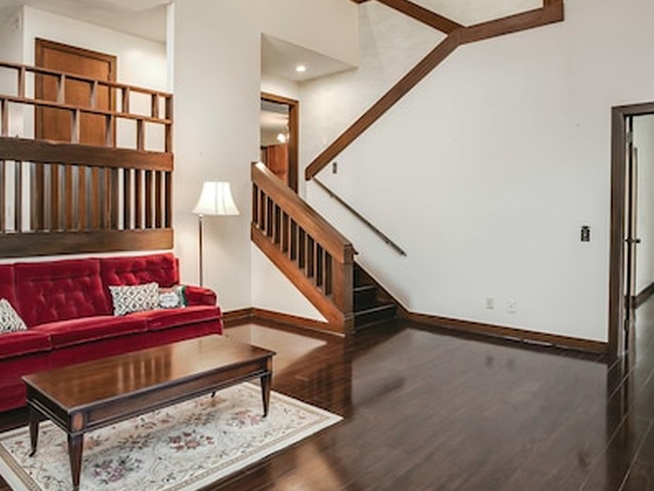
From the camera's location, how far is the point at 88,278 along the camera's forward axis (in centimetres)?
427

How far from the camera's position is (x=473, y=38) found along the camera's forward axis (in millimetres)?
5733

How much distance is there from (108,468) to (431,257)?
14.7 feet

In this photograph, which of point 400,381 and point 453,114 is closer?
point 400,381

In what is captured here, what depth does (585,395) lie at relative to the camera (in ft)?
13.0

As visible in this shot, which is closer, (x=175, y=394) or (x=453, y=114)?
(x=175, y=394)

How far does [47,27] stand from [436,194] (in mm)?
5043

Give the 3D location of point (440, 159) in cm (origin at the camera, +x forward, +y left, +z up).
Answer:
(609, -131, 103)

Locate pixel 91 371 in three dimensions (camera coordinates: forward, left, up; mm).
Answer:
(2776, 1358, -721)

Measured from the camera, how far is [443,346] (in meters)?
5.21

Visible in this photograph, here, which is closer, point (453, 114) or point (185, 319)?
point (185, 319)

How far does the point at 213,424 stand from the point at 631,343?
449cm

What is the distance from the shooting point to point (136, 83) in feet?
21.3

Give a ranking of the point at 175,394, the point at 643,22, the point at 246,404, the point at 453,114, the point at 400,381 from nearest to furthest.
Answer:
the point at 175,394 → the point at 246,404 → the point at 400,381 → the point at 643,22 → the point at 453,114

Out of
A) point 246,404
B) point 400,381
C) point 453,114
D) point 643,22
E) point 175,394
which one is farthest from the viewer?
point 453,114

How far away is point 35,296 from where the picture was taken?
12.7 feet

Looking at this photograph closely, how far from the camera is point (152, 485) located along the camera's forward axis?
94.5 inches

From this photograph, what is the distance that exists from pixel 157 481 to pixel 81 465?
39cm

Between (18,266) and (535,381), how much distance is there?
424cm

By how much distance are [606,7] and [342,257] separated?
3.48 m

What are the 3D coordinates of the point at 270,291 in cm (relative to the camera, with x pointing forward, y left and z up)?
(618, 73, -56)

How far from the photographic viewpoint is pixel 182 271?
560cm

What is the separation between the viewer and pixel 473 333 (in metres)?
5.84
